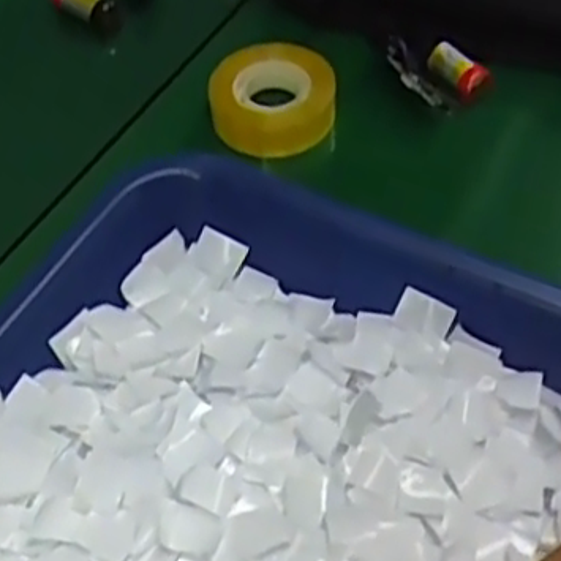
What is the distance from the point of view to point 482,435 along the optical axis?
1.038 ft

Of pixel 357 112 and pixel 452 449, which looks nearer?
pixel 452 449

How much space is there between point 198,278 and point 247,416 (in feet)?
0.25

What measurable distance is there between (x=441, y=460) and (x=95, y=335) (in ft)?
0.43

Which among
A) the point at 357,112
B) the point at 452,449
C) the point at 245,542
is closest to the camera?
the point at 245,542

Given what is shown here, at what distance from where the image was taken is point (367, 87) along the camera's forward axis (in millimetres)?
448

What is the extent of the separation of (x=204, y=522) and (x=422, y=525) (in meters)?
0.07

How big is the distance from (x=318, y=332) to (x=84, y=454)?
0.10m

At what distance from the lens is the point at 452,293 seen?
0.34 m

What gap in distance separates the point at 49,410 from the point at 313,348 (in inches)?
3.73

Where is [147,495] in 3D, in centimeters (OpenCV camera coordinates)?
(-4.1, 6.7, 29.1)

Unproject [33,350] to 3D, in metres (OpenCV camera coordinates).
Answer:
(-0.088, 0.025, 0.333)

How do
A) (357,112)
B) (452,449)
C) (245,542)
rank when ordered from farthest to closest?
1. (357,112)
2. (452,449)
3. (245,542)

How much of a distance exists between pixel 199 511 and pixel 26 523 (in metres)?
0.06

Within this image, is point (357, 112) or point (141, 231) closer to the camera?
point (141, 231)

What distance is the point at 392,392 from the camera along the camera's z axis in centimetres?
32.4

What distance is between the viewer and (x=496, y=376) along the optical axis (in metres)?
0.33

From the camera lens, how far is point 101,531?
11.19 inches

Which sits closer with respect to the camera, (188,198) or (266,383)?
(266,383)

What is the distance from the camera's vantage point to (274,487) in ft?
0.95

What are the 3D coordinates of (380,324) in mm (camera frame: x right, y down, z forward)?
(37, 17, 348)

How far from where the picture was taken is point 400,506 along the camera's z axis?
291 mm

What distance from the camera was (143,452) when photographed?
30.1cm
